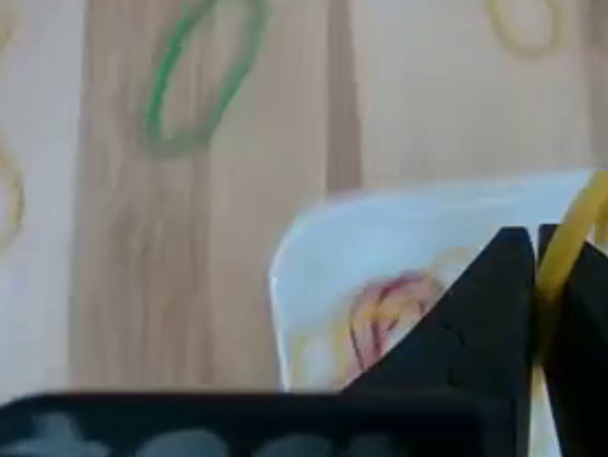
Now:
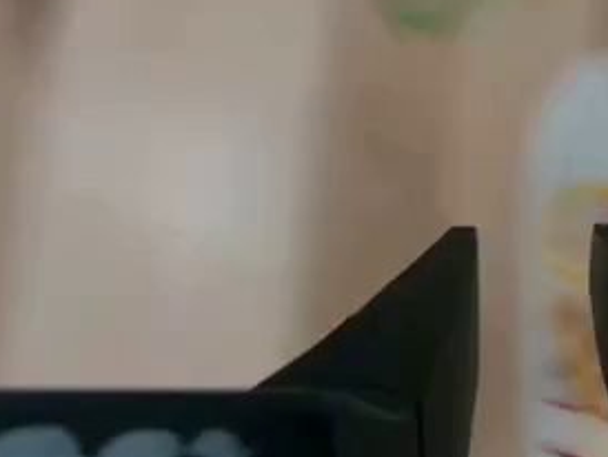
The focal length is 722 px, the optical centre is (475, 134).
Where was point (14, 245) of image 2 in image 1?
out of view
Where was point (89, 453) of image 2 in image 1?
on the gripper
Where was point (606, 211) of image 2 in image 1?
[350, 293]
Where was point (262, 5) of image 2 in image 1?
[10, 140]
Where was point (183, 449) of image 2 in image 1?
on the gripper
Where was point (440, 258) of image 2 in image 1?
on the gripper
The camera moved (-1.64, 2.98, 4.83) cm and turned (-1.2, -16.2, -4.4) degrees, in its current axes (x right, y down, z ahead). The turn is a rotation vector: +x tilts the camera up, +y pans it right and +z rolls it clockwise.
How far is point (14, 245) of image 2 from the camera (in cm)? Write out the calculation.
Same point in image 1: out of view, so can't triangulate
Depth: about 22.6 cm
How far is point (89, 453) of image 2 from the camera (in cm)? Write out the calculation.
Same point in image 1: it moves with the camera, so can't triangulate
Depth: about 3.5 cm
